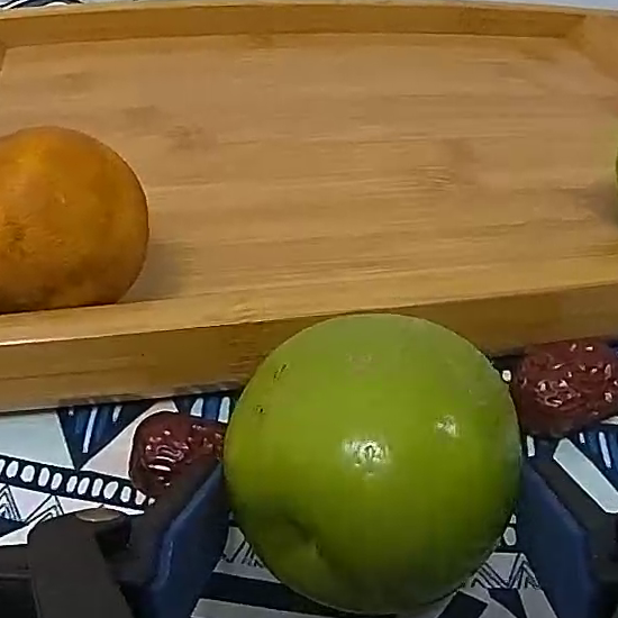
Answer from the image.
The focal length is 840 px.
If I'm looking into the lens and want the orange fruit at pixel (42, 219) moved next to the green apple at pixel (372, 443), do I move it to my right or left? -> left
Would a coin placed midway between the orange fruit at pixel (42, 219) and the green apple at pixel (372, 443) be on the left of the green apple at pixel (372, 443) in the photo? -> yes
